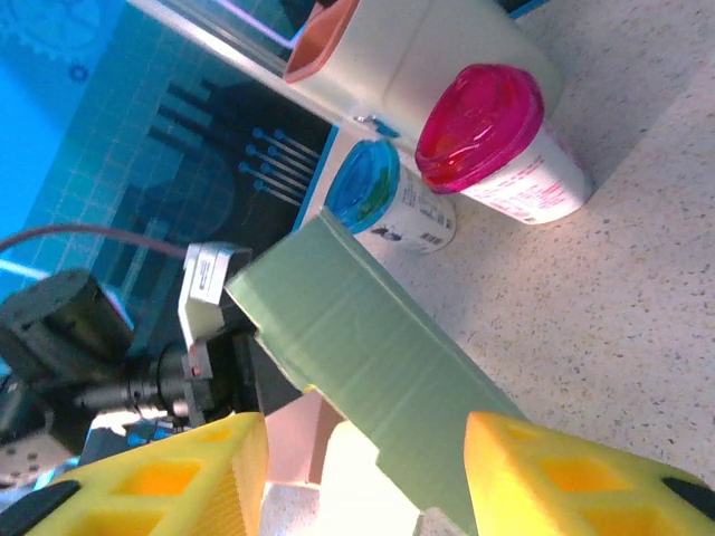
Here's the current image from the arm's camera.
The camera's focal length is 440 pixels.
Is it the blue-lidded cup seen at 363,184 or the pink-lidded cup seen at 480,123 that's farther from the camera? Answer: blue-lidded cup
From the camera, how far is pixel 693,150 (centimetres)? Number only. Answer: 27.1
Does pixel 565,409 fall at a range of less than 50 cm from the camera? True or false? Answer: true
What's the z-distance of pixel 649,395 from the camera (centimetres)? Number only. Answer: 24.2
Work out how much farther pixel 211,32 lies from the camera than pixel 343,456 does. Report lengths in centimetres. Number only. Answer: 47.3
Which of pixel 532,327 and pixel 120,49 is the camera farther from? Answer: pixel 120,49
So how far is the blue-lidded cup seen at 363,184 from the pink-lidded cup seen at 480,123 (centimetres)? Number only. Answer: 14.4
